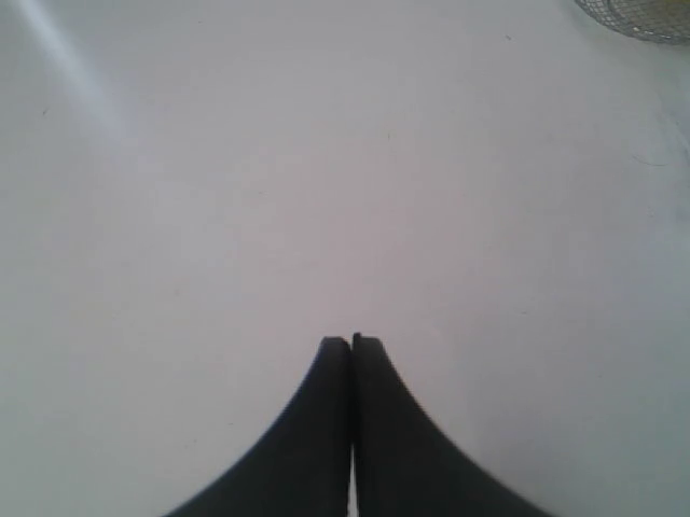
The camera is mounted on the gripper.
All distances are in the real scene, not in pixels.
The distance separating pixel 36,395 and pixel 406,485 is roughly 252 mm.
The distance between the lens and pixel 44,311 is 292 mm.
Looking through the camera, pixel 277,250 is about 287 mm away.
